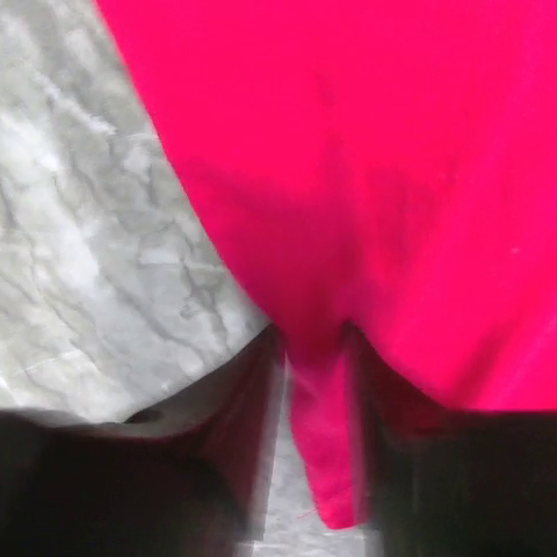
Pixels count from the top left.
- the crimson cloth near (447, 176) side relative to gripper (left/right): right
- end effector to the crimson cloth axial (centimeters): 2
